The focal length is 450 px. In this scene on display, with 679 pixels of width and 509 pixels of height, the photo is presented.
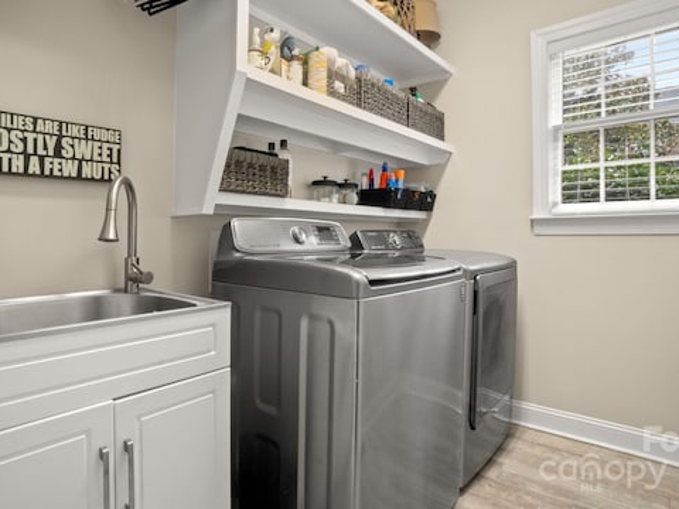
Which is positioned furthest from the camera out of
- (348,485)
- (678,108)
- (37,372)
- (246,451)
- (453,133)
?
(453,133)

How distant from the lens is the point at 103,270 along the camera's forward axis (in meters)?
1.59

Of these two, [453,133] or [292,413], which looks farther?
[453,133]

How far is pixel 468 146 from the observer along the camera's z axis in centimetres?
284

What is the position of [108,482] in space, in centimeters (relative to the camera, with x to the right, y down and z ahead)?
(-54, 54, 104)

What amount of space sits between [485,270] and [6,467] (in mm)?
1796

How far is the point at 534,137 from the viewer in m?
2.57

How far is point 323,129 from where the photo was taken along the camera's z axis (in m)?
2.16

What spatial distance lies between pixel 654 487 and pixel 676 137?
1.69m

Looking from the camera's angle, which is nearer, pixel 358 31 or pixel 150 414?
pixel 150 414

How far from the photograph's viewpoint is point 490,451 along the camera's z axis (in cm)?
219

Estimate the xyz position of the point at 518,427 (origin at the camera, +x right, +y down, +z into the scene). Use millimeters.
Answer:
(1069, 1035, 2667)

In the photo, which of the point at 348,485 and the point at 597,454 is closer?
the point at 348,485

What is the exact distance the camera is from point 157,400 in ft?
3.78

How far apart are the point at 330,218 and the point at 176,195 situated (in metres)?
0.95

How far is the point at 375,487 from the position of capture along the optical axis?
1.43m

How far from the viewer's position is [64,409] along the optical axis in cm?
98

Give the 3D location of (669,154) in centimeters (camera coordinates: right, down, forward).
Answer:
(168, -51, 228)

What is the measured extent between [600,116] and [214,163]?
2.12 meters

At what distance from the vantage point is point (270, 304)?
1.56m

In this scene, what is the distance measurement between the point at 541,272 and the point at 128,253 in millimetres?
2206

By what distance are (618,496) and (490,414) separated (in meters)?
0.61

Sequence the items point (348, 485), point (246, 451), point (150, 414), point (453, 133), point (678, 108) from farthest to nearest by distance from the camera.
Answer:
point (453, 133)
point (678, 108)
point (246, 451)
point (348, 485)
point (150, 414)
